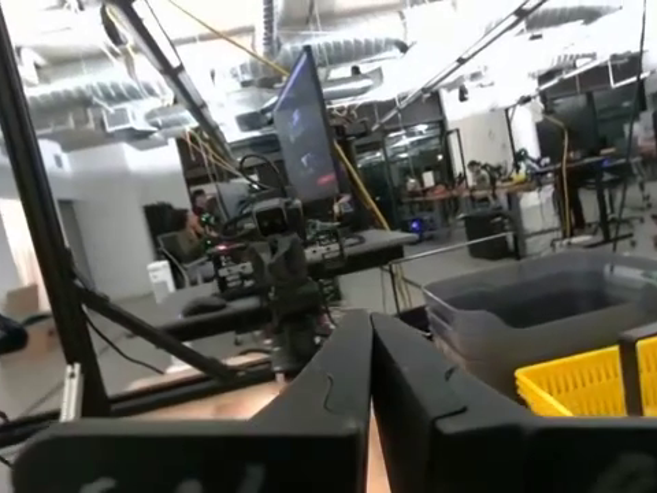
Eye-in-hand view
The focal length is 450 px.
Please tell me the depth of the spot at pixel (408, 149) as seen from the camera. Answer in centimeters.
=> Around 525.7 centimeters.
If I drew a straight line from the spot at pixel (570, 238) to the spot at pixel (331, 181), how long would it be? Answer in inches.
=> Around 154.0 inches.
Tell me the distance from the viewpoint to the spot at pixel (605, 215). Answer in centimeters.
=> Around 418.1 centimeters.
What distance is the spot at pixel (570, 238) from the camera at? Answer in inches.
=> Around 168.2 inches.
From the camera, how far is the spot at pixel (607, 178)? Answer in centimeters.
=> Around 415.8 centimeters.
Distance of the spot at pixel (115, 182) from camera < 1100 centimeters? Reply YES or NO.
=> YES.
